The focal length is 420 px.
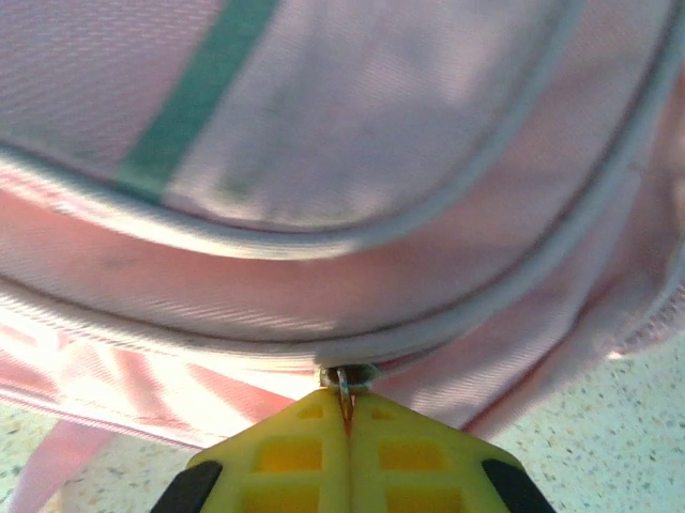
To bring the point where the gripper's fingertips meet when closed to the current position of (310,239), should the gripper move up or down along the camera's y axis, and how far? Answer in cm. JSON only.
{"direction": "up", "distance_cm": 3.9}

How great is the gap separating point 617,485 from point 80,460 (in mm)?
239

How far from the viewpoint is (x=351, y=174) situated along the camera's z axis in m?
0.099

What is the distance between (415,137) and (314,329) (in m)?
0.054

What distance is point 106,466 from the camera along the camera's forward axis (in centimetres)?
17.7

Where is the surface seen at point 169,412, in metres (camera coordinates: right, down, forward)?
(-0.059, 0.051, 0.140)

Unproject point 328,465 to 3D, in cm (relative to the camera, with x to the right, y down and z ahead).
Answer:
(-0.2, 3.1, 6.3)

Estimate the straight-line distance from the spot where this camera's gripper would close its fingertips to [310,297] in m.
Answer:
0.029

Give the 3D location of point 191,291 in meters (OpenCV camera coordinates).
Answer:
(-0.036, 0.007, 0.100)

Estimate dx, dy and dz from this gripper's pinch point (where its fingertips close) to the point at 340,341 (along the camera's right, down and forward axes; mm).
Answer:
(-2, -14, 12)

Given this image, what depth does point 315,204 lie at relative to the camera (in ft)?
0.318

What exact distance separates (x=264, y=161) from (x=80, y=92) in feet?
0.134

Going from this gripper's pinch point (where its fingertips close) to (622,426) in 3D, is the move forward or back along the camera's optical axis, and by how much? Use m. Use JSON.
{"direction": "forward", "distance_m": 0.103}

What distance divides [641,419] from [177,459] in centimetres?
21.5

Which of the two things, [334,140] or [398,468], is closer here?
[398,468]

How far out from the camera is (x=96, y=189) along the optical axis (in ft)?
0.288

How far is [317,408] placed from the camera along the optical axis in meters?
0.082

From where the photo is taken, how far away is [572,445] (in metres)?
0.193

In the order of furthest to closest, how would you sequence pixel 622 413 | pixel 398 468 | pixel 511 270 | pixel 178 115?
1. pixel 622 413
2. pixel 511 270
3. pixel 178 115
4. pixel 398 468

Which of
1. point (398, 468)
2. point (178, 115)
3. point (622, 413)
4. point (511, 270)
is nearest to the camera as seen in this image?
point (398, 468)

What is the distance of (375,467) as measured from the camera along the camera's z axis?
2.52 inches

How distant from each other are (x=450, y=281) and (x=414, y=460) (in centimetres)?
5.2

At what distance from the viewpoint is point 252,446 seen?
0.068m

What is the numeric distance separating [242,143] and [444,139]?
0.049 meters

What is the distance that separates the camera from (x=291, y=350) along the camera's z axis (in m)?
0.102

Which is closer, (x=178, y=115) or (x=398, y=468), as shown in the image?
(x=398, y=468)

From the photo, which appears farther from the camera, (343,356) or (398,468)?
(343,356)
